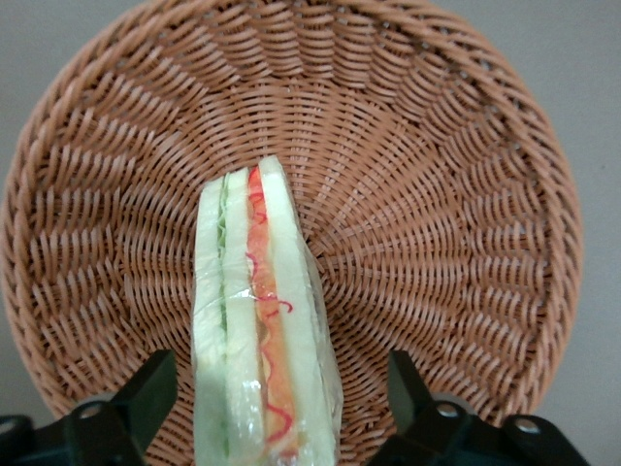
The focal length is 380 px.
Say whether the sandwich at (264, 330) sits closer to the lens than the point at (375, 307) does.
Yes
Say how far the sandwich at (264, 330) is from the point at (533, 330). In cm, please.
A straight line from the sandwich at (264, 330) to the point at (533, 330) would be 14.3 cm long.
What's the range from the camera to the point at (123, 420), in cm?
The point at (123, 420) has a depth from the camera of 11.2 cm.
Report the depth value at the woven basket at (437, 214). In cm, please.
The camera sees the woven basket at (437, 214) at a depth of 22.5 cm.
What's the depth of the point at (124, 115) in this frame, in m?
The point at (124, 115) appears at a camera distance of 0.199 m.
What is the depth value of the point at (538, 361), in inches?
The distance from the camera to the point at (538, 361) is 7.5 in.
